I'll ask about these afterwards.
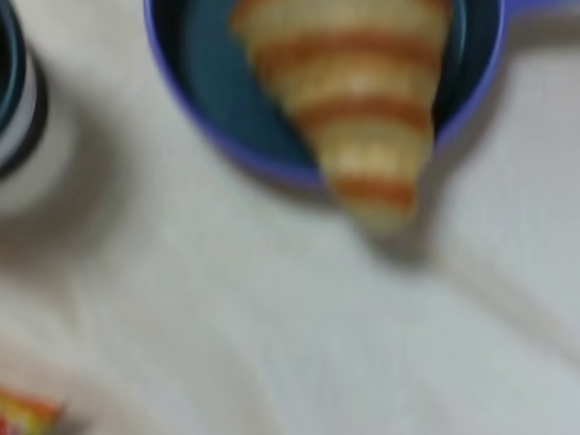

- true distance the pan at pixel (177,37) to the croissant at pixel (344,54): 9.0 centimeters
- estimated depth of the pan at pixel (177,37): 39.3 centimeters
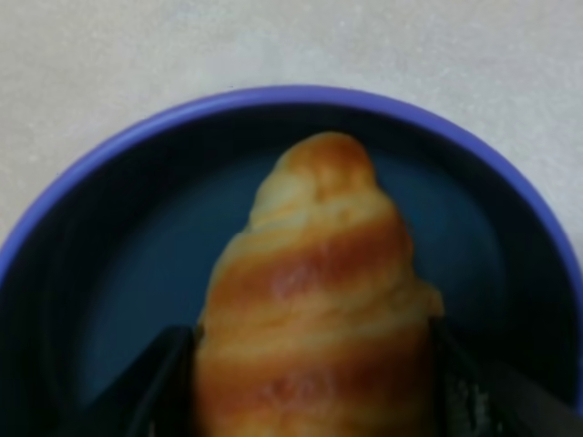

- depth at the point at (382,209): 11.1 centimeters
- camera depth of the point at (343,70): 15.3 centimeters
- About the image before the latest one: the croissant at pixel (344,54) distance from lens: 33.6 centimeters
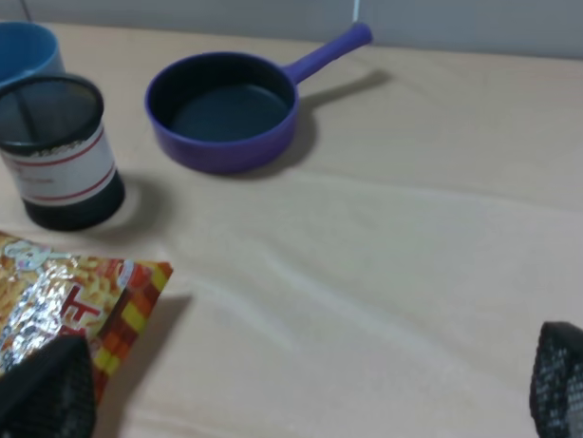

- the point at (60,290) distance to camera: 37.7 centimeters
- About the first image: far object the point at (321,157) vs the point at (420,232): the point at (420,232)
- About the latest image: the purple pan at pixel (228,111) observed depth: 58.3 centimeters
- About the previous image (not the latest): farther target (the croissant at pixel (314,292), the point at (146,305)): the point at (146,305)
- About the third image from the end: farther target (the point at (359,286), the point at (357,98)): the point at (359,286)
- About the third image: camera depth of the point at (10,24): 59.5 centimeters
